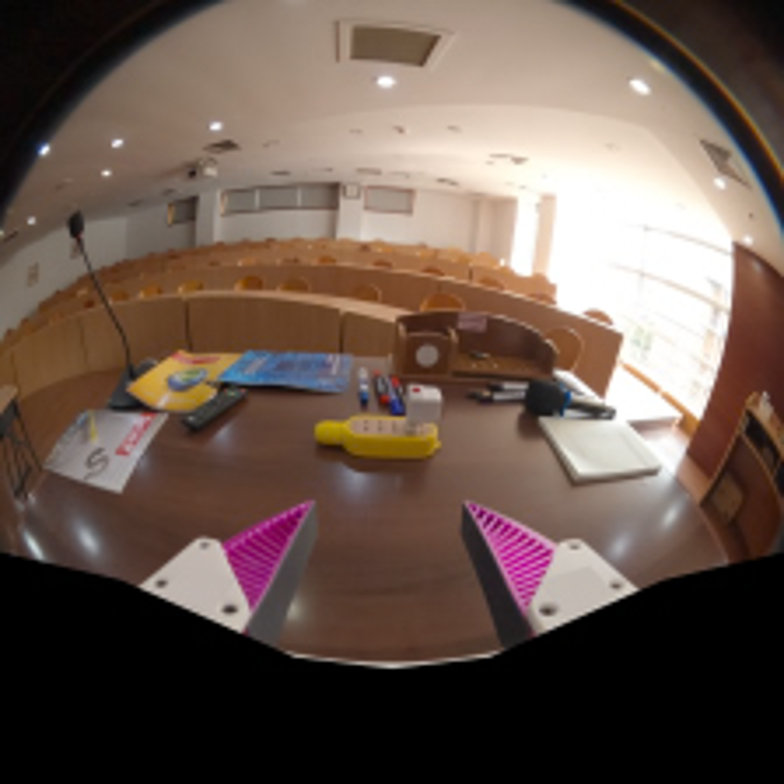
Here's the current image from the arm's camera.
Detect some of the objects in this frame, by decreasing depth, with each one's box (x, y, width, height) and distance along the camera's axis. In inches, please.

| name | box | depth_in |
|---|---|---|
| wooden chair | [420, 290, 46, 22] | 101.0 |
| wooden chair | [350, 284, 32, 17] | 99.8 |
| wooden chair | [542, 326, 42, 45] | 75.2 |
| blue brochure | [217, 350, 137, 42] | 25.9 |
| wooden desk organizer | [392, 312, 164, 70] | 25.5 |
| black microphone | [525, 378, 91, 42] | 22.6 |
| white notebook | [539, 416, 123, 67] | 18.4 |
| black remote control | [182, 388, 63, 42] | 16.9 |
| yellow bottle | [315, 416, 126, 42] | 16.8 |

